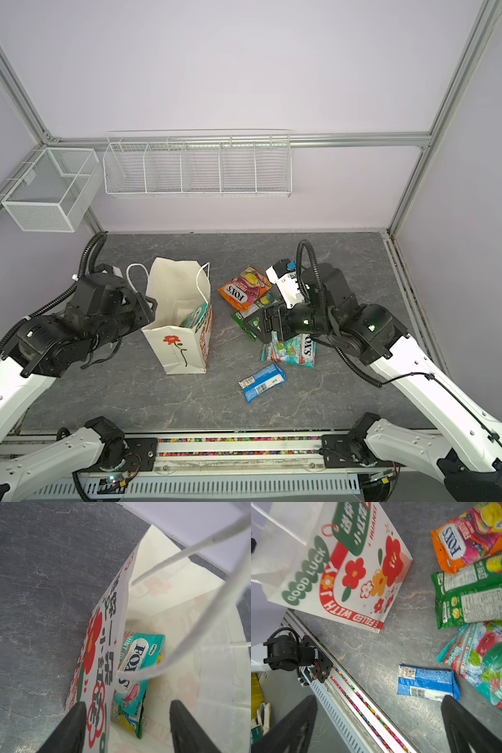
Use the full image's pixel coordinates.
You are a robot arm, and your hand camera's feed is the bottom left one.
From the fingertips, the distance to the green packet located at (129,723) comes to 193 mm.
